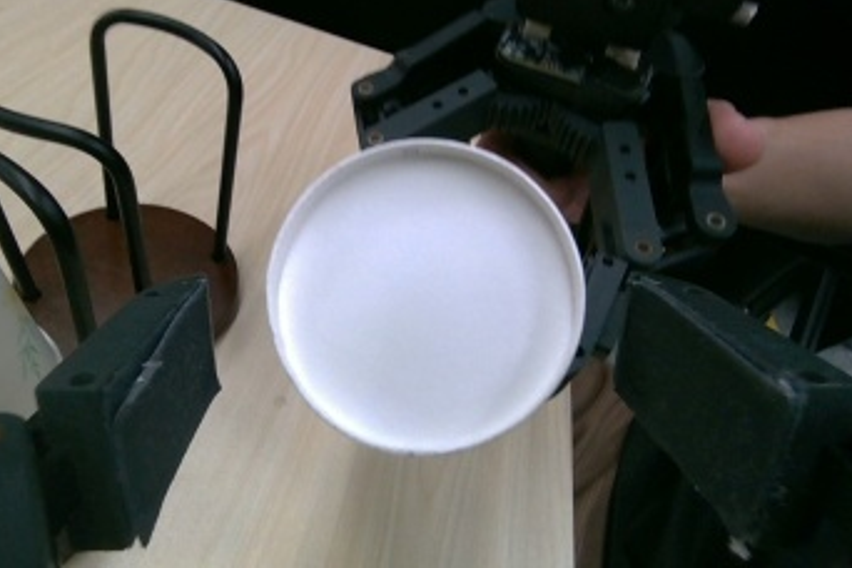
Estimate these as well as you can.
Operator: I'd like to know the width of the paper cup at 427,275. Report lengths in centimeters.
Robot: Looks like 5.1 cm.
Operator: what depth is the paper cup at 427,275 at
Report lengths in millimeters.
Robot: Depth: 90 mm.
